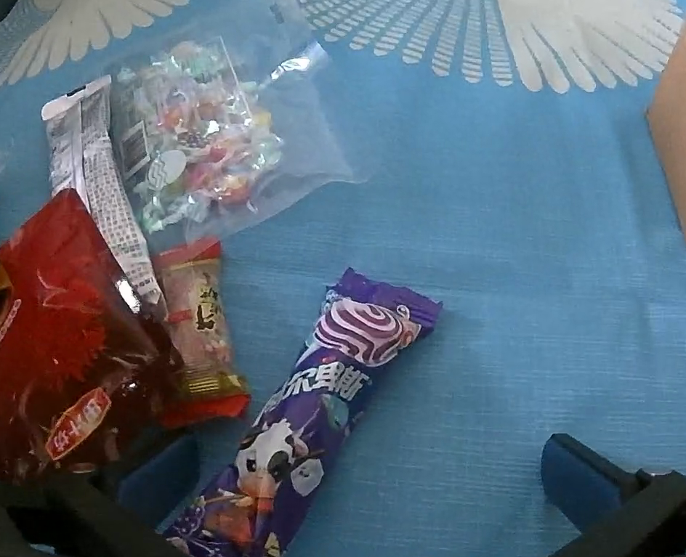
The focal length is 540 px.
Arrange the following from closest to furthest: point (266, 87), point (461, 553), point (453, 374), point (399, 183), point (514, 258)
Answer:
point (461, 553)
point (453, 374)
point (514, 258)
point (399, 183)
point (266, 87)

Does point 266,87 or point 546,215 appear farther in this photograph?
point 266,87

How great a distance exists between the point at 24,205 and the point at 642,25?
34.7 cm

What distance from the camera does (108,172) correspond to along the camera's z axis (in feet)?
0.662

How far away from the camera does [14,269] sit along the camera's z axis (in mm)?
176

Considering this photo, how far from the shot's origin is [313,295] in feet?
0.581

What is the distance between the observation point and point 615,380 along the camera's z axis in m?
0.155

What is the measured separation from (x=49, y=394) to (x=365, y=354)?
0.100 metres

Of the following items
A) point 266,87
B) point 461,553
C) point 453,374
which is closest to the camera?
point 461,553

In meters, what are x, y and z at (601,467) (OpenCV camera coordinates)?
(0.052, 0.037, 0.095)

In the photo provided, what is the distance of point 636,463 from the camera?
14.0 centimetres

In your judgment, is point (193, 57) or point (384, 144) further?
point (193, 57)

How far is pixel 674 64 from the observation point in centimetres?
19.1

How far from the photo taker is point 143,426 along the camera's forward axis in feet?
0.478

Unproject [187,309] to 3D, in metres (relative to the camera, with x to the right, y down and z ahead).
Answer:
(-0.049, 0.009, 0.166)

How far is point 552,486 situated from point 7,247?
7.98 inches

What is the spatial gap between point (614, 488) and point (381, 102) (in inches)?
7.35

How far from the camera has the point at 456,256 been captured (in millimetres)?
183

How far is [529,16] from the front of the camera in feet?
0.882

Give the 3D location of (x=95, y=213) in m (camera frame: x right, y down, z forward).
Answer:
(-0.093, -0.025, 0.189)

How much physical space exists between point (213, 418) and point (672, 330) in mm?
154

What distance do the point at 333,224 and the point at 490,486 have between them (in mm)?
103

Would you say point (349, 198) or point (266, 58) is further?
point (266, 58)
